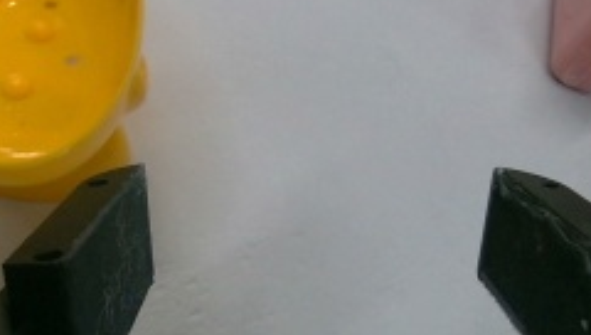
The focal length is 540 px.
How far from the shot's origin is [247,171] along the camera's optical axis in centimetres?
17.8

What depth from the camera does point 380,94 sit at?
213mm

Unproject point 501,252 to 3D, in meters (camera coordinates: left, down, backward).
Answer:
(-0.040, 0.017, -0.103)

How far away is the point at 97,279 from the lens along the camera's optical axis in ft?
0.268

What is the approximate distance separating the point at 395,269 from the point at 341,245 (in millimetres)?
19

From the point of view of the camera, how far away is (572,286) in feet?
0.266

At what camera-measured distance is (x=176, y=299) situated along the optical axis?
0.488ft

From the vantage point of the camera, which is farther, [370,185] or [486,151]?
[486,151]

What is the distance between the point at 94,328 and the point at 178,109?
4.55 inches

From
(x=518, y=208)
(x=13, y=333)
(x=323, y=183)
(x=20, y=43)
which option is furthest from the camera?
(x=323, y=183)

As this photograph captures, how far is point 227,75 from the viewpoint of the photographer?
0.654ft

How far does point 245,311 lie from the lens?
0.151 metres

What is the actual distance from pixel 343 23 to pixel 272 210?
3.88 inches

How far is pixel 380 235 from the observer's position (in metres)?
0.177

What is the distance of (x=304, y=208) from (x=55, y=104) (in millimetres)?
80

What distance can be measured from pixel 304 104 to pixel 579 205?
0.398 feet

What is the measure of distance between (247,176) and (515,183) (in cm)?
9.5

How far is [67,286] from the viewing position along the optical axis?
7.2 centimetres

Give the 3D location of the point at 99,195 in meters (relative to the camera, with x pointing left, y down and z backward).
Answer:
(0.035, 0.005, -0.093)

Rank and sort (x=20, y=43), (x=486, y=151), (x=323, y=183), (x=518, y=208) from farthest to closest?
(x=486, y=151) → (x=323, y=183) → (x=20, y=43) → (x=518, y=208)

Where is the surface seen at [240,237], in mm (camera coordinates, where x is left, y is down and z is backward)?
(17, 22, -164)

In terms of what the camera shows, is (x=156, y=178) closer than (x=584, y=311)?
No
